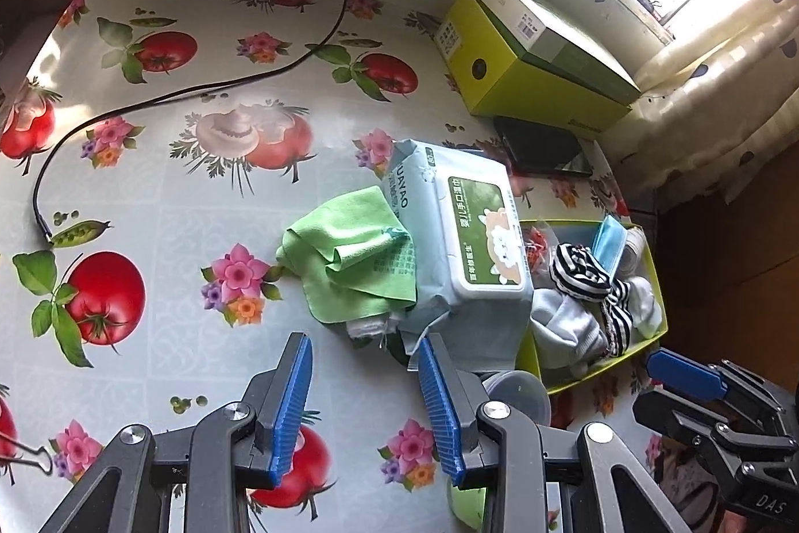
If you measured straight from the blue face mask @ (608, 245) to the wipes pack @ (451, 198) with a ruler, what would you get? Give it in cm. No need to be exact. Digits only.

22

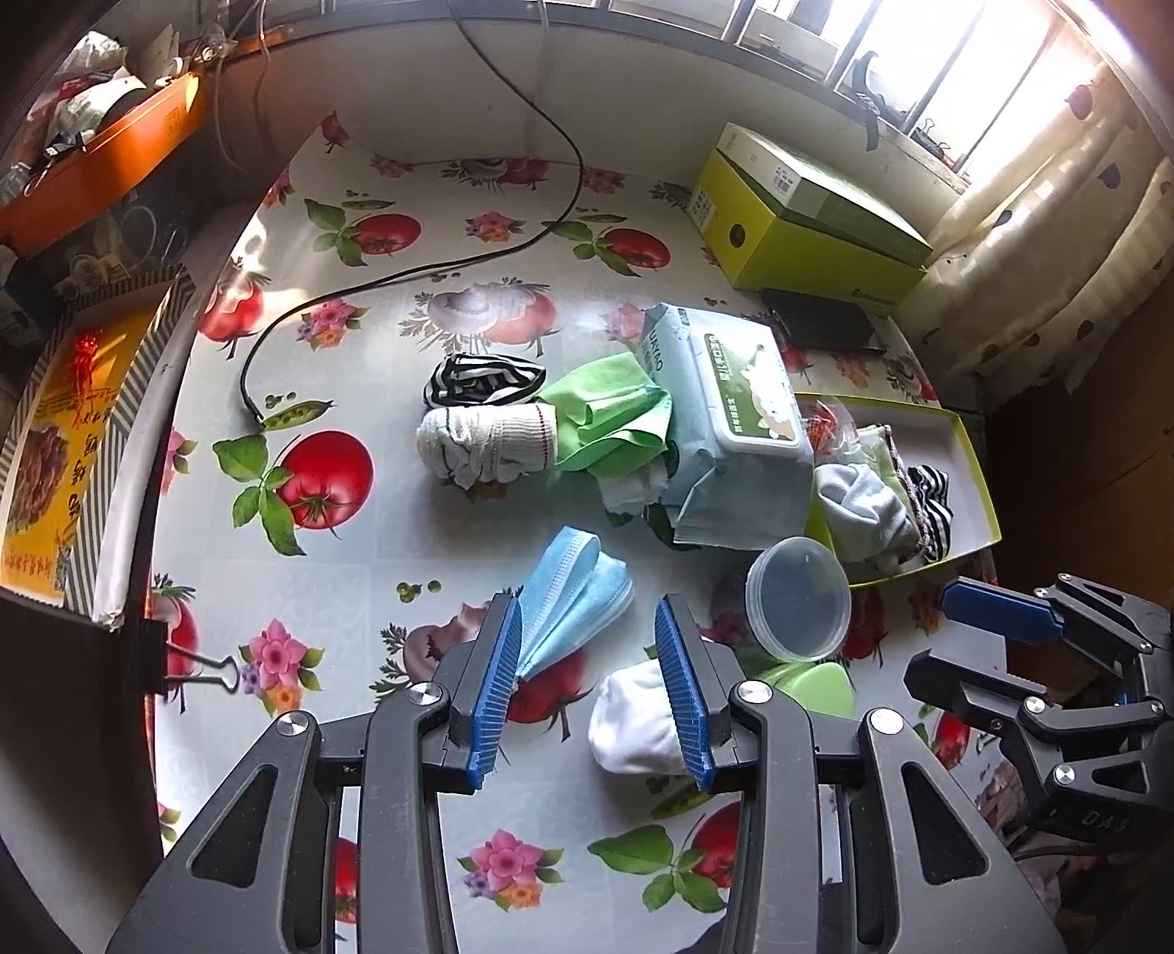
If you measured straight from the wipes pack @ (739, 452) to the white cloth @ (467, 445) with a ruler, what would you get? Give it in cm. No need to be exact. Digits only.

15

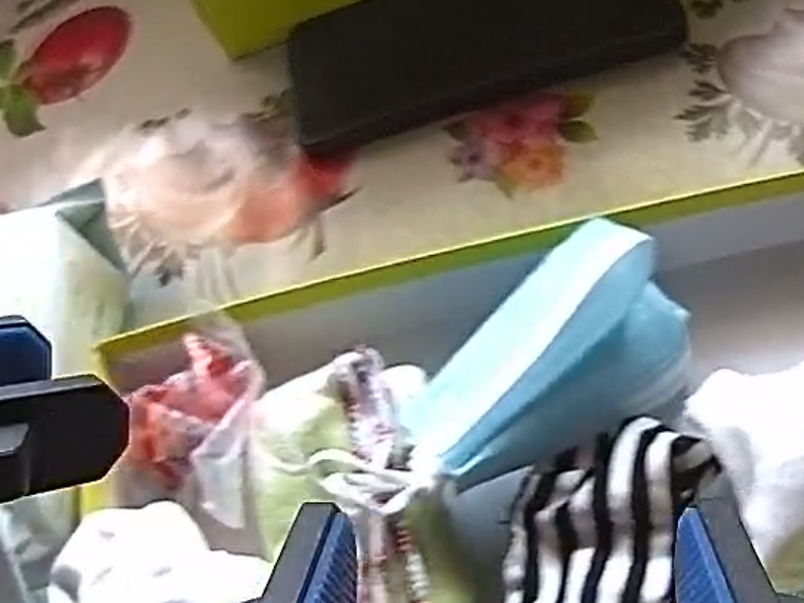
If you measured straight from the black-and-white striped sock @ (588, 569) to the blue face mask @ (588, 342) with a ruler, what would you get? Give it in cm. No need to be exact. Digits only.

6

